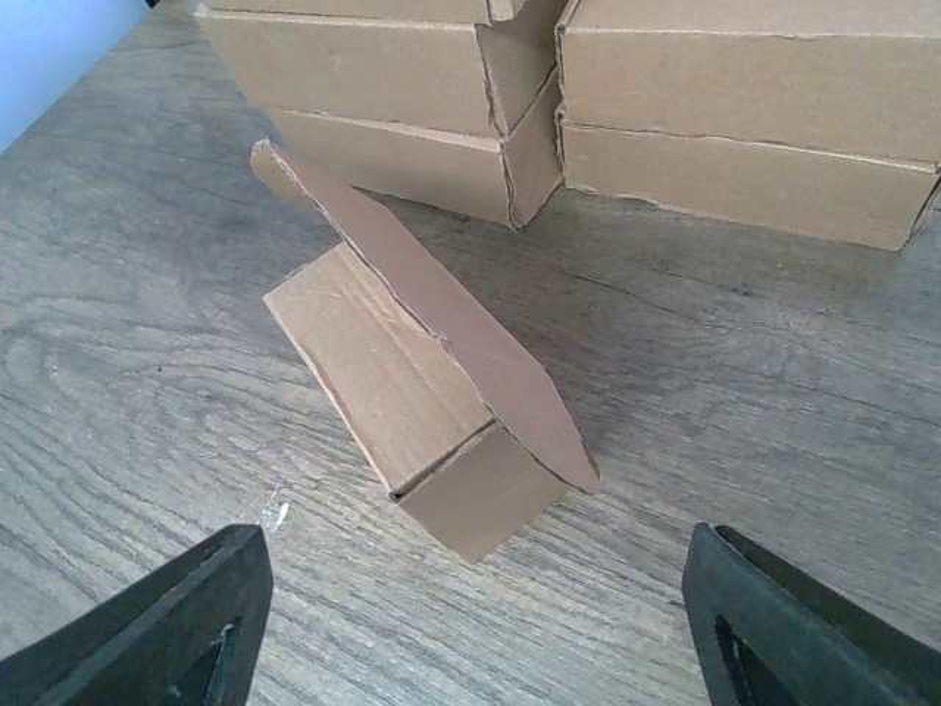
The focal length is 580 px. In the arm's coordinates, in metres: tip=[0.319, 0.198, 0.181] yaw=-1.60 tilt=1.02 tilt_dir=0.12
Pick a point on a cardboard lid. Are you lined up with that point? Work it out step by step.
Cardboard lid: at (515, 386)
Spot straight below the gripper: (570, 651)
Gap right in the picture ≈ 0.001 m
Gap up in the picture ≈ 0.053 m
Picture right, in the arm's axes = (cos(yaw), sin(yaw)) = (cos(-1.60), sin(-1.60)) = (-0.029, -1.000)
Picture up, in the arm's axes = (-sin(yaw), cos(yaw)) = (1.000, -0.029)
Move = gap right * picture right + gap up * picture up = 0.001 * (-0.029, -1.000) + 0.053 * (1.000, -0.029) = (0.053, -0.003) m
Goal = tip + move = (0.319, 0.198) + (0.053, -0.003) = (0.372, 0.195) m
Length of the move = sqrt(0.053^2 + (-0.003)^2) = 0.053 m
Lined up (within 0.02 m)? 0.053 >= 0.02, so no
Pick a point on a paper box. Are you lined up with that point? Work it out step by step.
Paper box: at (821, 194)
Spot straight below the gripper: (570, 651)
Gap right in the picture ≈ 0.141 m
Gap up in the picture ≈ 0.193 m
Picture right, in the arm's axes = (cos(yaw), sin(yaw)) = (cos(-1.60), sin(-1.60)) = (-0.029, -1.000)
Picture up, in the arm's axes = (-sin(yaw), cos(yaw)) = (1.000, -0.029)
Move = gap right * picture right + gap up * picture up = 0.141 * (-0.029, -1.000) + 0.193 * (1.000, -0.029) = (0.189, -0.147) m
Goal = tip + move = (0.319, 0.198) + (0.189, -0.147) = (0.508, 0.051) m
Length of the move = sqrt(0.189^2 + (-0.147)^2) = 0.239 m
Lined up (within 0.02 m)? 0.239 >= 0.02, so no
